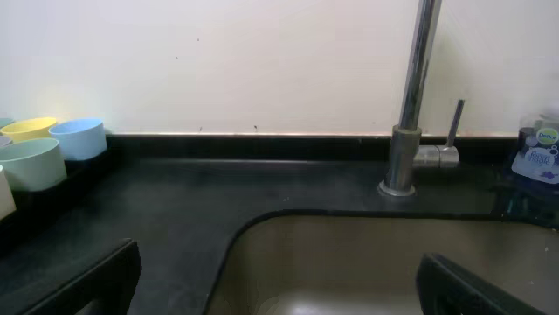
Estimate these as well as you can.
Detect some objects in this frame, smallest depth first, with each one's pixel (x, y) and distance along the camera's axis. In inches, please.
- black tray: [36, 211]; 13.8 in
- light green cup: [34, 164]; 14.5 in
- silver faucet: [406, 153]; 14.9 in
- soap bottle: [536, 158]; 15.6 in
- metal sink: [296, 264]; 16.0 in
- light blue cup: [79, 139]; 17.3 in
- yellow cup: [31, 129]; 19.0 in

